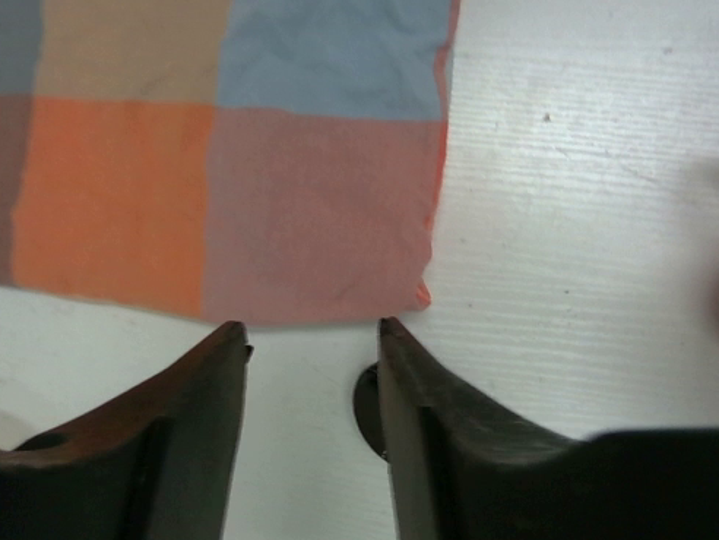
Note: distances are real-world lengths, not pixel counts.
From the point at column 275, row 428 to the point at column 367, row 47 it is 177 millimeters.
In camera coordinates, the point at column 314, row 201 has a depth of 245 millimeters.
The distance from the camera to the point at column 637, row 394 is 252 millimeters.
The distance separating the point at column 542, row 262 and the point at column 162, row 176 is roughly 175 millimeters.
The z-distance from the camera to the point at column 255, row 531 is 277 millimeters.
